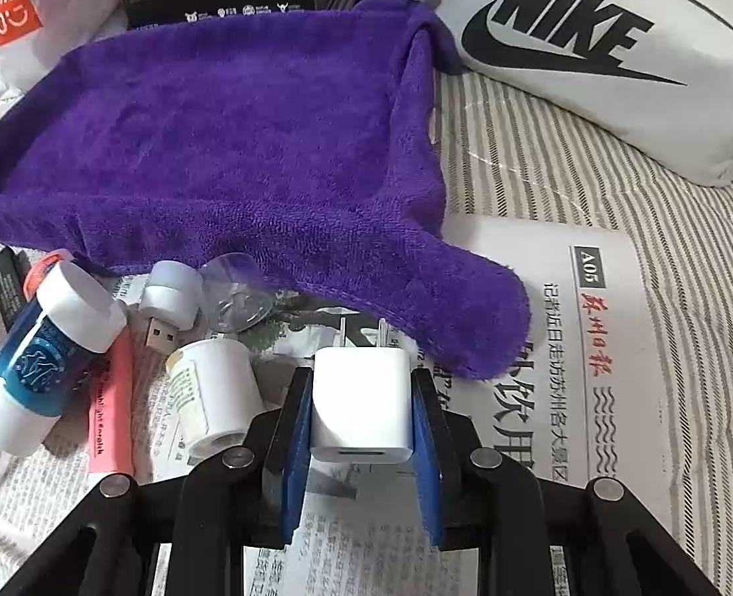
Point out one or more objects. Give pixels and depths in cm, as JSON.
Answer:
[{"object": "grey Nike bag", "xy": [606, 24], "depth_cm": 16.1}, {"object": "white USB charger plug", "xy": [362, 406], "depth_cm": 10.1}, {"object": "white jar", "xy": [215, 399], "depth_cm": 12.0}, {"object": "blue-and-white bottle", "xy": [46, 350], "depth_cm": 10.6}, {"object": "small USB light", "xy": [165, 300], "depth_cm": 13.9}, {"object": "pink tube", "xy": [113, 409], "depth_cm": 12.5}]

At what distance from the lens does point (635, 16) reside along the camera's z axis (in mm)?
147

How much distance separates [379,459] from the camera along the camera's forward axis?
107 millimetres

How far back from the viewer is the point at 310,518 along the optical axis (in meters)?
0.118

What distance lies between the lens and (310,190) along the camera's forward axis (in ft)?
0.613

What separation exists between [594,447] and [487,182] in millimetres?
135

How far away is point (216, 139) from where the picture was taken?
213 millimetres

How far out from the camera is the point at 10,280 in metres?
0.156

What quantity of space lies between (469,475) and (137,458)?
12.0cm

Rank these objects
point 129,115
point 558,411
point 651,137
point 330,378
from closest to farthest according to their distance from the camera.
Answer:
1. point 330,378
2. point 558,411
3. point 651,137
4. point 129,115

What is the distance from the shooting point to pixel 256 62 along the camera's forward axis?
0.854ft

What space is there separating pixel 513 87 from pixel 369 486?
266 mm

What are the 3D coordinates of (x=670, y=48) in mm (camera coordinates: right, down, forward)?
(169, -134, 145)

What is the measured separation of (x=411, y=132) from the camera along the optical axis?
0.164 metres

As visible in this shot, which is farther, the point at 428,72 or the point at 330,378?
the point at 428,72

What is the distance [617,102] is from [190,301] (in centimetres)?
25.7

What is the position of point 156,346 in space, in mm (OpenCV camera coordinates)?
(-81, 20, 142)

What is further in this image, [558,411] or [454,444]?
[558,411]
